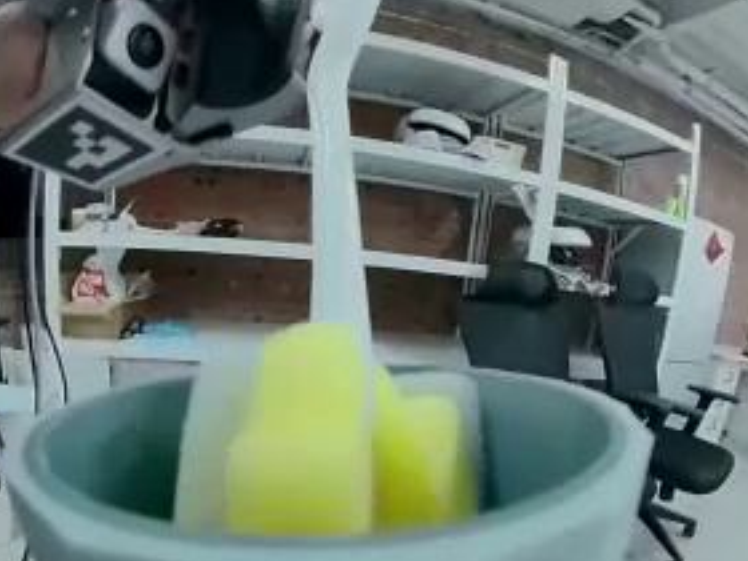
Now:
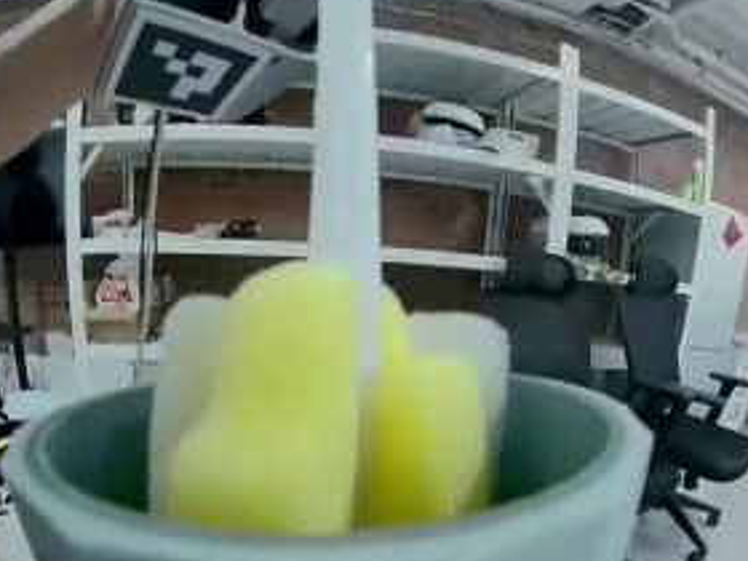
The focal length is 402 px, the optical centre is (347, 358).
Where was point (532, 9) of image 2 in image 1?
[524, 20]
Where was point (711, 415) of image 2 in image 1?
[689, 427]
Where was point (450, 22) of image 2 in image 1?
[441, 29]
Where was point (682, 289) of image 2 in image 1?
[662, 302]
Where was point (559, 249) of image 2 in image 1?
[541, 259]
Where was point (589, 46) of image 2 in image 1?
[578, 59]
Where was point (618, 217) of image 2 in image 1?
[601, 229]
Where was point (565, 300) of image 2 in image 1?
[545, 309]
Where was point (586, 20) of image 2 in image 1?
[577, 32]
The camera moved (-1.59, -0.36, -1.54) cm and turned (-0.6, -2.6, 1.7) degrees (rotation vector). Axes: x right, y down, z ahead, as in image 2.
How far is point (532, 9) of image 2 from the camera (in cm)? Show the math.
Match in image 1: (524, 20)
Lens distortion: too large to triangulate
Depth by eye ≈ 172.4 cm
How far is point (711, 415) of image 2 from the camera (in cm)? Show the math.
Match in image 1: (689, 427)
Lens distortion: too large to triangulate
Depth by eye ≈ 144.2 cm
